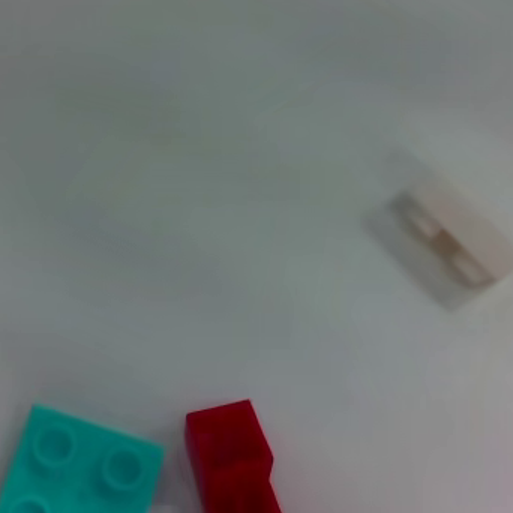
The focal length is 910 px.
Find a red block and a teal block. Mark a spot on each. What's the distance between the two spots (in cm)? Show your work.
Red block: at (239, 479), depth ≈ 20.1 cm
Teal block: at (72, 485), depth ≈ 19.8 cm
Offset across the image ≈ 3.6 cm
Depth offset = 20.1 - 19.8 = 0.3 cm
Distance = sqrt(offset across the image^2 + depth offset^2) = sqrt(3.6^2 + 0.3^2) = 3.6 cm
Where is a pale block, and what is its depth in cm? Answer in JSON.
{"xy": [444, 243], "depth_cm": 23.9}
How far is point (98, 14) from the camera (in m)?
0.27
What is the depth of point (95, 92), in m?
0.25
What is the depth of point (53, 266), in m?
0.23
